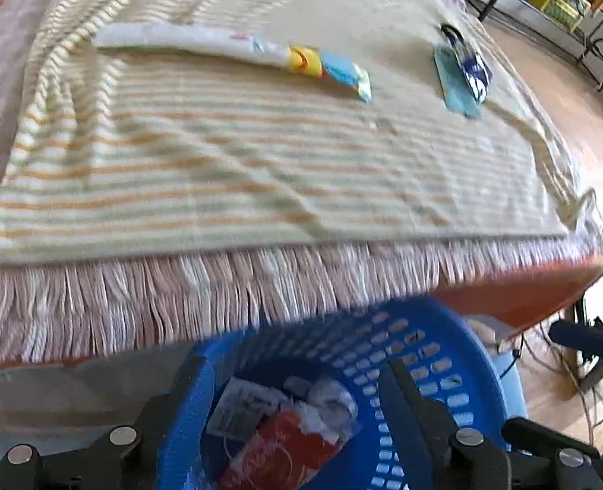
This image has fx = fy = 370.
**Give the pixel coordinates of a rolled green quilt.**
No rolled green quilt in view, so I can't say.

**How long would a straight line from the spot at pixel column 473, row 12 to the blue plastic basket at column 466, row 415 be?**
The real-world distance between the spot at pixel column 473, row 12 and the blue plastic basket at column 466, row 415 is approximately 201.9 cm.

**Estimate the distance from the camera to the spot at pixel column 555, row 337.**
The depth at the spot at pixel column 555, row 337 is 19.9 cm.

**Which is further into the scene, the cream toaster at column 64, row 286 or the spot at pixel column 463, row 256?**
I'd need a view that shows the cream toaster, and this one doesn't.

